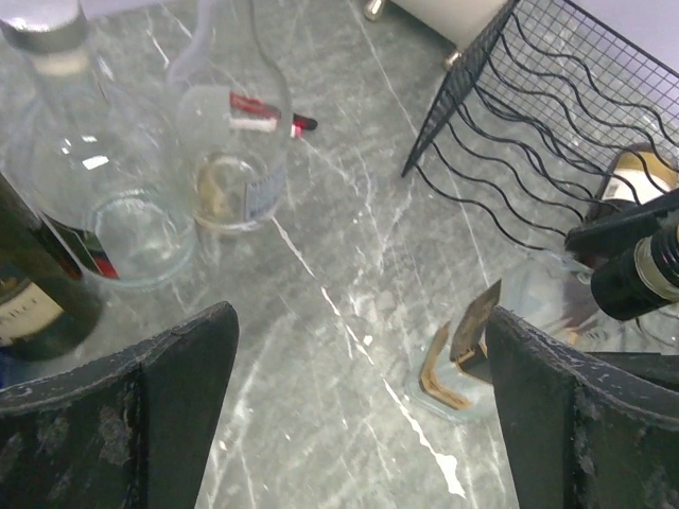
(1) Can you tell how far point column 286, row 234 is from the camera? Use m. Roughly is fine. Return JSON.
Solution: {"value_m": 0.44}
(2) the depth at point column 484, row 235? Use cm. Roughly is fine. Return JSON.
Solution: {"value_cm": 48}
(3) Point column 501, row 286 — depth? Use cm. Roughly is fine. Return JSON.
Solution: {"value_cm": 26}
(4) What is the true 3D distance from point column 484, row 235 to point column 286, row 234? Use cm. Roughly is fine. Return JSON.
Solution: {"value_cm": 21}
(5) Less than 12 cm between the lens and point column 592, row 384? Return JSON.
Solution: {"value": true}
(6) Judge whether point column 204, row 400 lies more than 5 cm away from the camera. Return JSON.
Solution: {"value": true}
